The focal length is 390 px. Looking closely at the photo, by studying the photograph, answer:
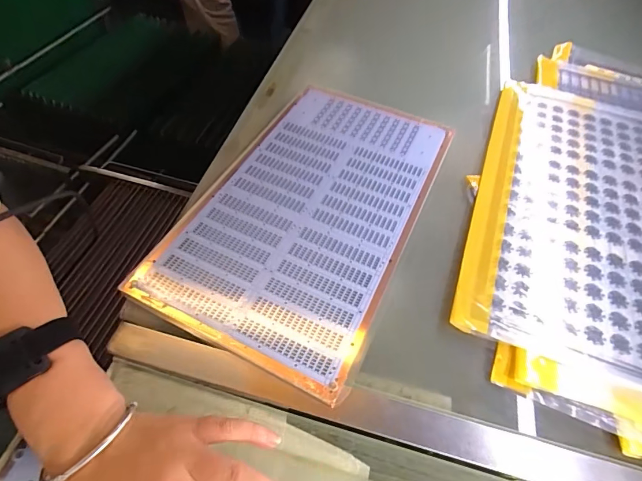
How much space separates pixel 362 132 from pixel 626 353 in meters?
0.353

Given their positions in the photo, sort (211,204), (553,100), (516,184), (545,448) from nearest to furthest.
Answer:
(545,448), (211,204), (516,184), (553,100)

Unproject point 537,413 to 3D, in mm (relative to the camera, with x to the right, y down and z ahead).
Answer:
(170, 137, 320)

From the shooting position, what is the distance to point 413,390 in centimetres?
33.2

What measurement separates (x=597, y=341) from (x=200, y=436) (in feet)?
1.089

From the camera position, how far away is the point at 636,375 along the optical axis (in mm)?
333

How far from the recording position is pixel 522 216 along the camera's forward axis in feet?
1.428

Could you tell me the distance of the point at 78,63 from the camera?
1051 millimetres

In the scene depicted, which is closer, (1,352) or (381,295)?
(1,352)

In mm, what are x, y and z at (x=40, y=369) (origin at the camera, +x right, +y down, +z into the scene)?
(-190, 87, 257)

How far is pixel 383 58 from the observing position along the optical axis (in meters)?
1.182

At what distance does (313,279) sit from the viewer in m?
0.378

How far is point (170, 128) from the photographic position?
1048 millimetres

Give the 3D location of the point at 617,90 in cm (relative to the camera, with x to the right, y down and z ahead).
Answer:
(43.6, -22.2, 60.4)

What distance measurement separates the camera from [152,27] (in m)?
1.185

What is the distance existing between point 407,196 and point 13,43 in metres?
1.189

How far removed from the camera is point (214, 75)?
43.08 inches

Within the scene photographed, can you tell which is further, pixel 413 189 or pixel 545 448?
pixel 413 189

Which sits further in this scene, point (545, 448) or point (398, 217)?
point (398, 217)

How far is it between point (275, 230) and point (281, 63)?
32.1 centimetres

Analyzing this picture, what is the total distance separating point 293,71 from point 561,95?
0.382 meters

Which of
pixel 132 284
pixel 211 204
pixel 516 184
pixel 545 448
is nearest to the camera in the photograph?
pixel 545 448

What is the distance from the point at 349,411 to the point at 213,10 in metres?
1.370
